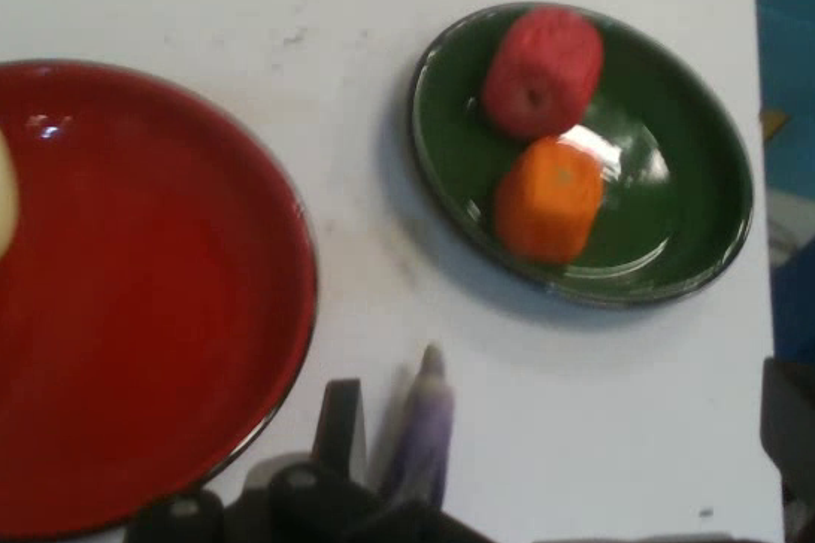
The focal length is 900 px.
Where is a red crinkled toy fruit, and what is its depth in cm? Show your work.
Pixel: (548, 60)
Opposite edges: (513, 135), (574, 13)
Size in the image = √((574 − 513)² + (135 − 13)²) = 136 px
True size ≈ 8.3 cm
Depth = focal length × true size / size in the image = 900 × 8.3 / 136 = 54.9 cm
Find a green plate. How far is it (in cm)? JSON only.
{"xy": [670, 224], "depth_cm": 56.9}
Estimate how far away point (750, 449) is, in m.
0.501
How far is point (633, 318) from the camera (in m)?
0.528
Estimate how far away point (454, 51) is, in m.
0.570
